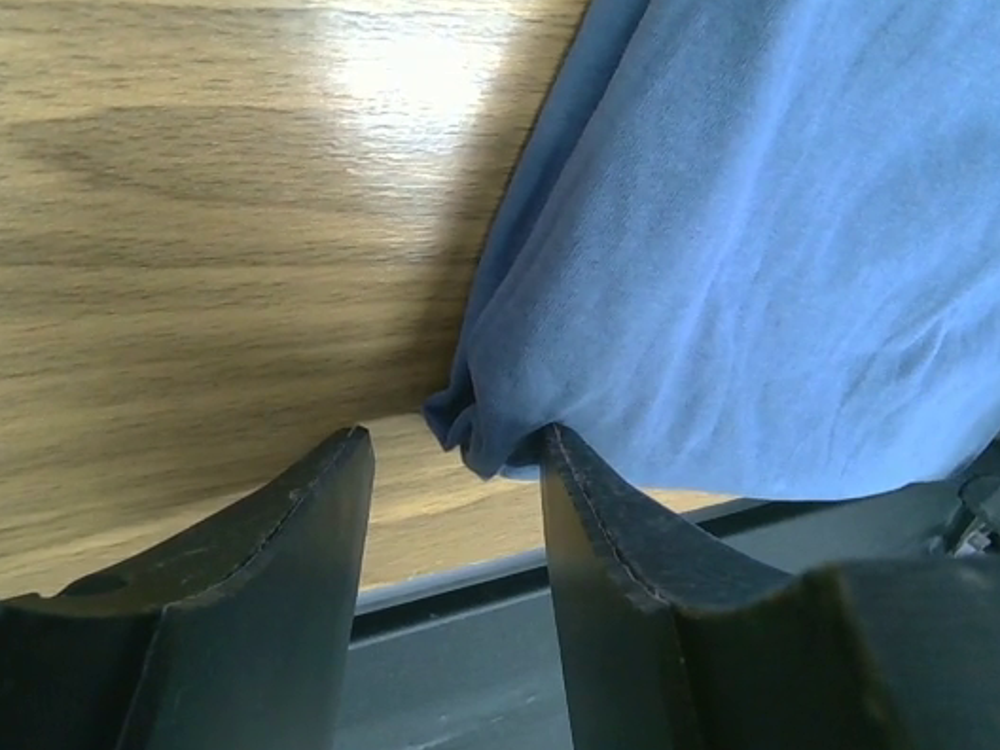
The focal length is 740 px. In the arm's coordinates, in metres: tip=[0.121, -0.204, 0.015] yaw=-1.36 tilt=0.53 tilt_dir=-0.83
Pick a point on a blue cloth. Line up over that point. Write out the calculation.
Blue cloth: pixel (783, 262)
Where the gripper would land: (453, 437)
Gap right in the image ≈ 0.077 m
Gap up in the image ≈ 0.022 m
Image right, in the arm's axes = (cos(yaw), sin(yaw)) = (cos(-1.36), sin(-1.36)) = (0.209, -0.978)
Image up, in the arm's axes = (-sin(yaw), cos(yaw)) = (0.978, 0.209)
Move = gap right * image right + gap up * image up = 0.077 * (0.209, -0.978) + 0.022 * (0.978, 0.209) = (0.038, -0.071) m
Target = tip + move = (0.121, -0.204) + (0.038, -0.071) = (0.159, -0.275) m
Length of the move = sqrt(0.038^2 + (-0.071)^2) = 0.081 m
Lined up before moving (within 0.02 m)? 0.081 >= 0.02, so no
